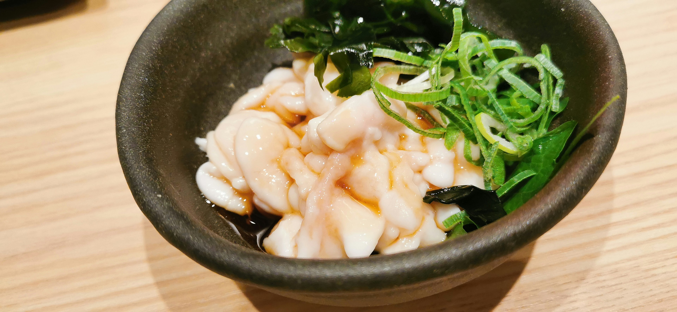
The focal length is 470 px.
What's the as-the-crow-flies distance from the pale cream colored food seen at <332, 168> to point <437, 34> in mm? Answer in JSON.
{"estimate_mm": 55}
Depth estimate for point <524, 185>, please. (Unit: mm) Answer in JSON.
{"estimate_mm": 105}
What distance is the pale cream colored food from the camera at in mm? Answer in JSON.
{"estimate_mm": 106}
How far does point <118, 206> lie from the point of view of this shot in mm? Answer in JSON.
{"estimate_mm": 142}
I'd like to know the distance between point <661, 130> and point <118, 206>. (Unit: mm) Answer in JSON.
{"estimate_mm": 163}
Point <437, 34> — depth in mm? Answer in JSON.
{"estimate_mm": 132}
